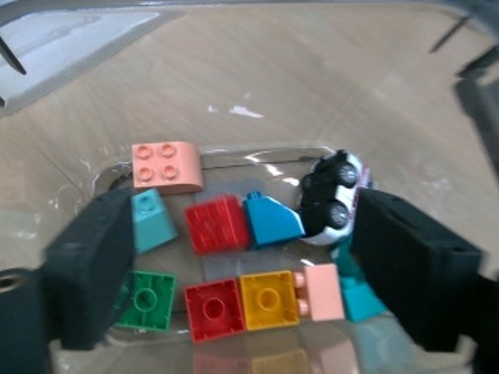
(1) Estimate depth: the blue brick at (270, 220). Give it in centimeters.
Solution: Approximately 21.0 centimeters.
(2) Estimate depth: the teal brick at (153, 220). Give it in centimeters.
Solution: Approximately 21.1 centimeters.
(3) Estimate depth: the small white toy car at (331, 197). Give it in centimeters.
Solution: Approximately 21.3 centimeters.
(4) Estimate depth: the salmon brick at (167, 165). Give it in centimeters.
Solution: Approximately 22.6 centimeters.
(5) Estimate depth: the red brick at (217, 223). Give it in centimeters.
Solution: Approximately 20.7 centimeters.
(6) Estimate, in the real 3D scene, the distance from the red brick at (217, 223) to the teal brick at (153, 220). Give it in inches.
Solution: Approximately 1.6 inches.
